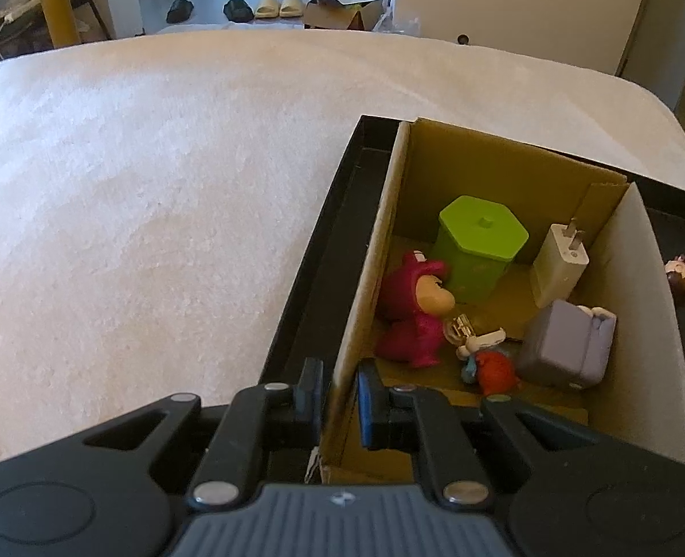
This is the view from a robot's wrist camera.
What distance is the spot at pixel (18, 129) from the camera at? approximately 37.4 cm
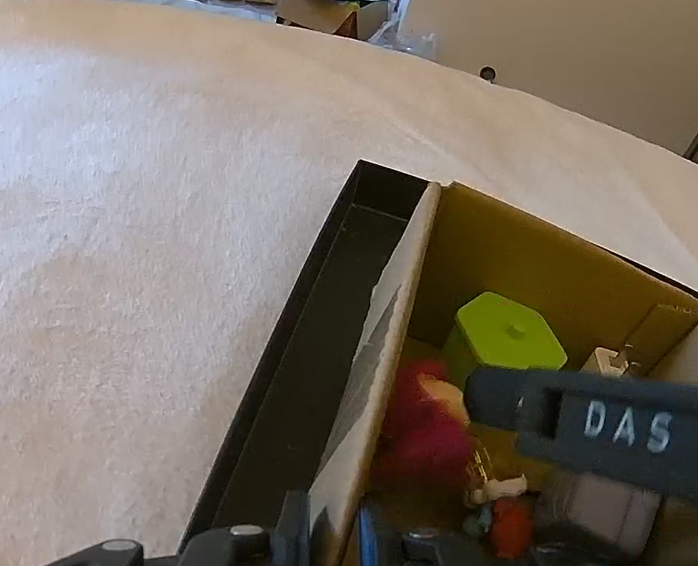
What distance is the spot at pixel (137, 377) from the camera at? approximately 23.4 cm
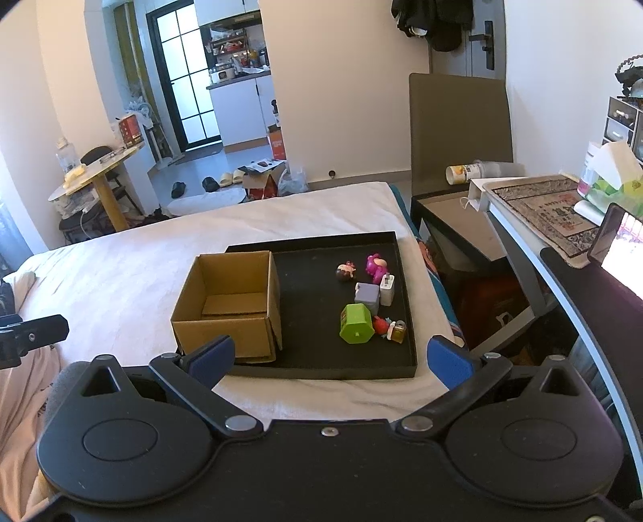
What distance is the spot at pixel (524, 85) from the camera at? approximately 64.1 cm
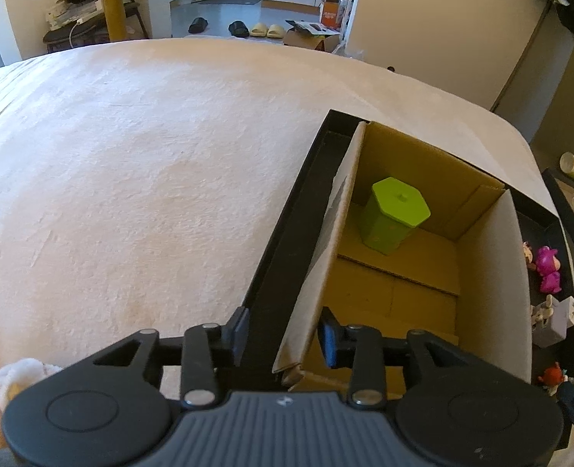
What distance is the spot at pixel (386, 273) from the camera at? approximately 22.5 cm
